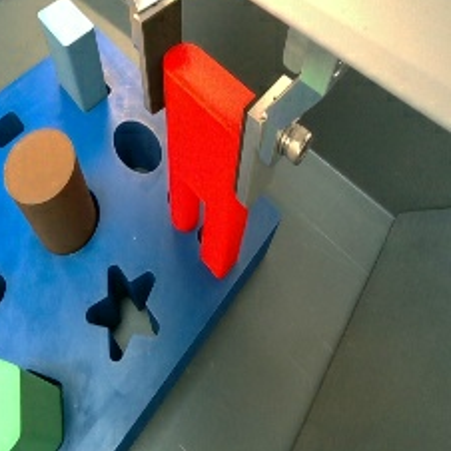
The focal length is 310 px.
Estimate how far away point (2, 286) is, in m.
0.217
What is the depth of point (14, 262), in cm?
20.8
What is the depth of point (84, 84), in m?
0.246
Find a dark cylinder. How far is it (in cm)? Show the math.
Position in the image: (44, 176)
Opposite edges: (19, 204), (84, 180)
Apparent size = √((84 − 19)² + (204 − 180)²) = 69 px
True size ≈ 3.8 cm
Distance = focal length × true size / apparent size = 310 × 3.8 / 69 = 17.1 cm
